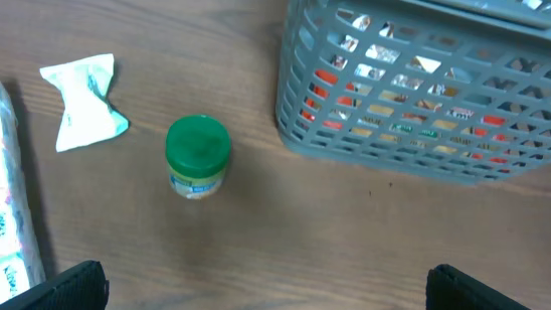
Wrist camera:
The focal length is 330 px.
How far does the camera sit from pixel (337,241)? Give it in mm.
It's about 404 millimetres away.
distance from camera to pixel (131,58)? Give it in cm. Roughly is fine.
Looks like 47 centimetres.
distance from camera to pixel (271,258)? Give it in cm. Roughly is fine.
Depth: 37 centimetres.
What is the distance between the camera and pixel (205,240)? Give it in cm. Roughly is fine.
Depth: 37 centimetres.
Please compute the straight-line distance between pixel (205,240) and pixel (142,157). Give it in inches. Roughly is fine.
Looks like 5 inches.
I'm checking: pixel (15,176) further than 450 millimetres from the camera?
no
